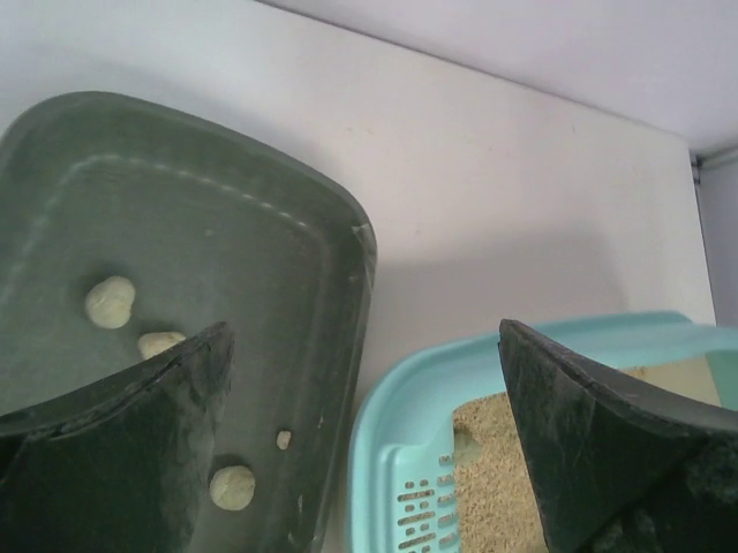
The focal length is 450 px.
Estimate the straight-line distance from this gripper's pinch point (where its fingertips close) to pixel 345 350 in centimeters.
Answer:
20.8

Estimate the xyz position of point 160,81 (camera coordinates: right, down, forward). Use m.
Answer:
(-0.176, -0.163, 0.370)

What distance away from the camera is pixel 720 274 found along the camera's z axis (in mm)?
756

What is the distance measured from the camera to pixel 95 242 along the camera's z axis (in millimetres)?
326

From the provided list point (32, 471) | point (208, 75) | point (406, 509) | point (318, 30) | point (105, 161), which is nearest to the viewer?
point (32, 471)

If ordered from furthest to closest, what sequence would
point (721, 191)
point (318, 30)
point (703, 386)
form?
point (721, 191)
point (703, 386)
point (318, 30)

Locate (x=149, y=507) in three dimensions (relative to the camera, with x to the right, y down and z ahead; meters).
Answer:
(-0.047, 0.048, 0.093)

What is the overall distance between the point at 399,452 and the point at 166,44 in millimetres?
377

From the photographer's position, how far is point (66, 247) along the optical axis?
1.039ft

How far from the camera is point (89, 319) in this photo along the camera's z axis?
317 mm

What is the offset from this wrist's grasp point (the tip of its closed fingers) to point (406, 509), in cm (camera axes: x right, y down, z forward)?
(2.5, 13.4, 14.4)

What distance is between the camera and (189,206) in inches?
14.18

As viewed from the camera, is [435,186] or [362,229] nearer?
[362,229]

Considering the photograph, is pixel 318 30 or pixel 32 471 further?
pixel 318 30

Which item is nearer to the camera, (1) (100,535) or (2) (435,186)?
(1) (100,535)

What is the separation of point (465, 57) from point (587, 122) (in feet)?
0.73

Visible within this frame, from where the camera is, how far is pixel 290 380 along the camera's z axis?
0.37 meters

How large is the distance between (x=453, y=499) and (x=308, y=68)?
40.0cm

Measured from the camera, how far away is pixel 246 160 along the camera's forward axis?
339mm

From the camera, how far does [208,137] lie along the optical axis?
32.1cm

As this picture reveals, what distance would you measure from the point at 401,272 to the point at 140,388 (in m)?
0.36

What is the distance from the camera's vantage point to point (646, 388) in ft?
0.29

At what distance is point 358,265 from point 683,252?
57.8 cm

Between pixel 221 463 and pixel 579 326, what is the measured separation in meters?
0.32

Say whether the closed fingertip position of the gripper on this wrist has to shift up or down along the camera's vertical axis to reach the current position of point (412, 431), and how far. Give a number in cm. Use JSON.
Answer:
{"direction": "down", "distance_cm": 8.4}

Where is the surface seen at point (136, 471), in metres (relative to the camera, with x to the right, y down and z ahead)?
(-0.047, 0.038, 0.088)

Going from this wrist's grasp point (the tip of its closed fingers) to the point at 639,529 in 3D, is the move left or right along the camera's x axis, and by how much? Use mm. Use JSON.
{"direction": "right", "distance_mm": 48}
